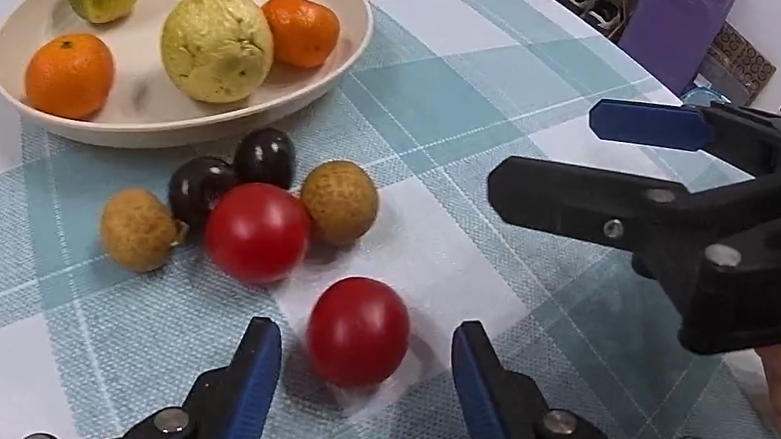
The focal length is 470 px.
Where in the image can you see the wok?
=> wok not found
The yellow guava — depth, in cm?
=> 16.8 centimeters
What gripper opening do I need for the red tomato at (359, 332), in cm?
=> 2.8 centimeters
